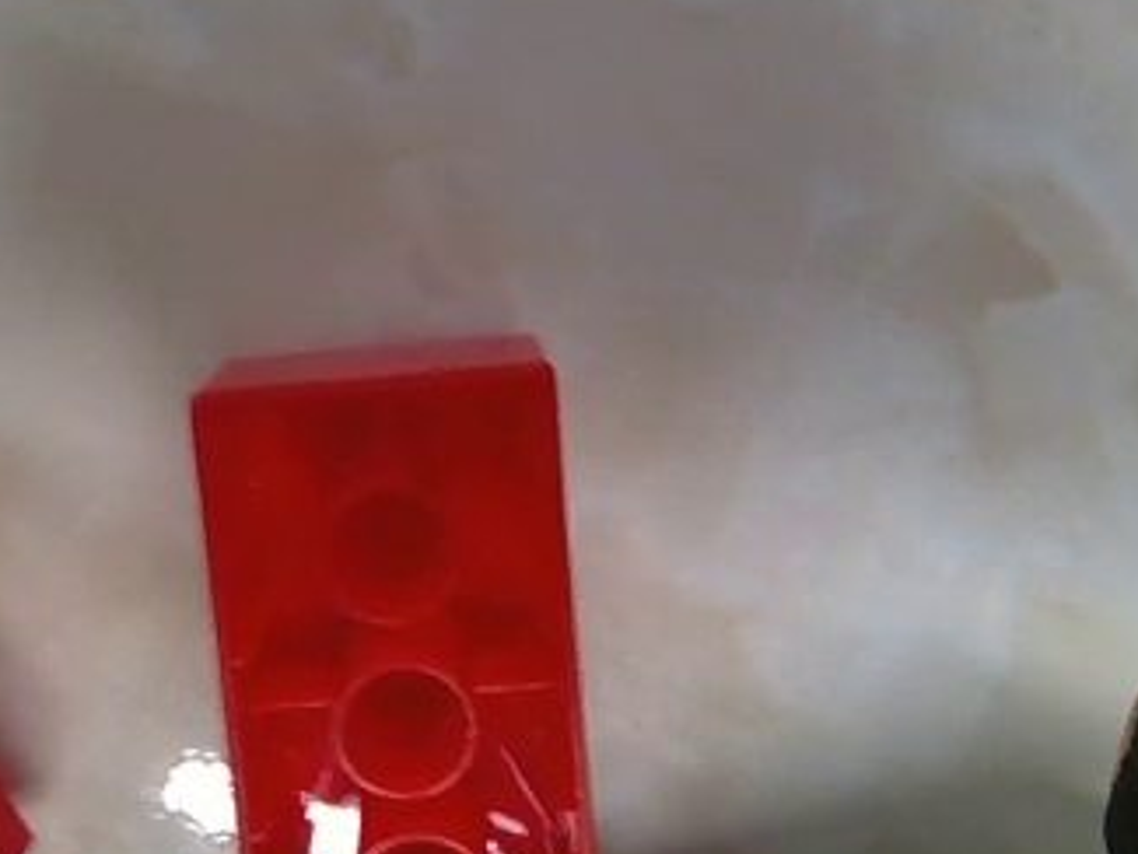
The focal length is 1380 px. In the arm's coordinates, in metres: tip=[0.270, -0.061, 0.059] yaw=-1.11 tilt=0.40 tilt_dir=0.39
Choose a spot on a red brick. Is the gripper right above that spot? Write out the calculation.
Red brick: at (393, 586)
Spot straight below the gripper: (424, 617)
Error right in the image ≈ -0.002 m
Error up in the image ≈ 0.003 m
Image right, in the arm's axes = (cos(yaw), sin(yaw)) = (cos(-1.11), sin(-1.11)) = (0.445, -0.896)
Image up, in the arm's axes = (-sin(yaw), cos(yaw)) = (0.896, 0.445)
Move = error right × image right + error up × image up = -0.002 × (0.445, -0.896) + 0.003 × (0.896, 0.445) = (0.002, 0.003) m
Goal = tip + move = (0.270, -0.061) + (0.002, 0.003) = (0.272, -0.058) m
Distance to move = √(0.002² + 0.003²) = 0.004 m
Lined up (within 0.02 m)? 0.004 < 0.02, so yes
